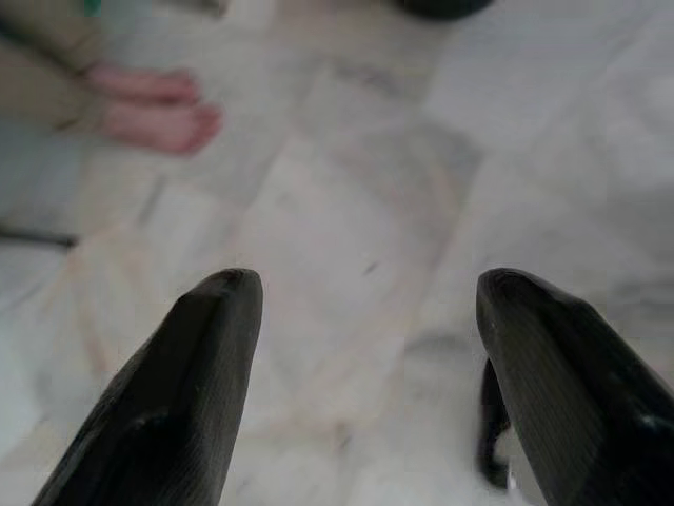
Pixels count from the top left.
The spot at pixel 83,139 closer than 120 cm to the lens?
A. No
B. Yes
B
